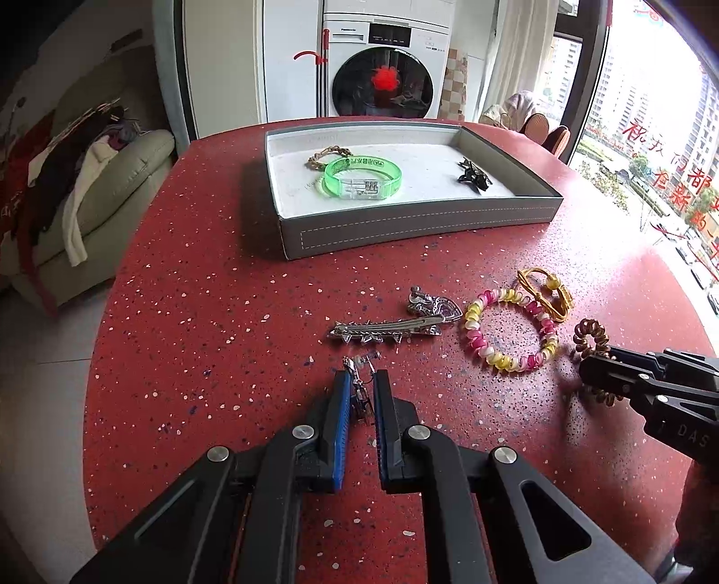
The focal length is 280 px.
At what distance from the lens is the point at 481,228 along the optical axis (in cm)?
22.8

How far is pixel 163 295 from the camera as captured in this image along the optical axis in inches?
6.57

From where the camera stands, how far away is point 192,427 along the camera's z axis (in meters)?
0.117

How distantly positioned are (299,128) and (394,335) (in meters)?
0.286

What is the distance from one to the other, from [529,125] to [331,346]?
1.117 metres

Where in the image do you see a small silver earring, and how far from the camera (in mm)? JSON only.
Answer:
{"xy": [360, 393], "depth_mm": 127}

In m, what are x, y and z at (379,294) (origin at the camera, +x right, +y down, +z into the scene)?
(0.011, -0.008, 0.175)

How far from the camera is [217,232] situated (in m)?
0.210

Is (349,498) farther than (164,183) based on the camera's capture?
No

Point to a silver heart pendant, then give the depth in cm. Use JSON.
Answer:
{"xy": [432, 306], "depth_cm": 16.4}

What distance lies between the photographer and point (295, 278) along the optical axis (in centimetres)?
18.0

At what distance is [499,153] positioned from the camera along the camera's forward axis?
295 mm

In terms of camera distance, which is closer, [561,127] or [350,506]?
[350,506]

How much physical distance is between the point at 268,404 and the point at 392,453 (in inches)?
3.15

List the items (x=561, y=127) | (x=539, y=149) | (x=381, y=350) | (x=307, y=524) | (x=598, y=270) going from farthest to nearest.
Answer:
(x=561, y=127)
(x=539, y=149)
(x=598, y=270)
(x=381, y=350)
(x=307, y=524)

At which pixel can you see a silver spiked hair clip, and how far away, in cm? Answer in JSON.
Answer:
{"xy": [387, 330], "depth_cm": 15.1}

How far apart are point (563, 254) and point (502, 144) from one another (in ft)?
1.115

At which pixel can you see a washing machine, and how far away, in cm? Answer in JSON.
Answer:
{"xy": [382, 77], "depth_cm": 94.7}

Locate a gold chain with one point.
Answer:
(324, 157)

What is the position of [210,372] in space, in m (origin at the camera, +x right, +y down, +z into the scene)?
(-0.085, 0.037, 0.137)

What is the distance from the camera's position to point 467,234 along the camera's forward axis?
0.220 m

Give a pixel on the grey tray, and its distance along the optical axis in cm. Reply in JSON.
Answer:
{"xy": [405, 227], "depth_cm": 19.6}

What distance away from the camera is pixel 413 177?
10.55 inches
